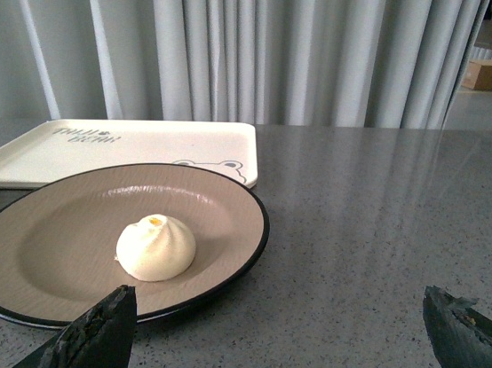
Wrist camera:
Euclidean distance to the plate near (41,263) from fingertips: 23.3 cm.
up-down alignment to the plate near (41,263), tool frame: Down: 9.5 cm.
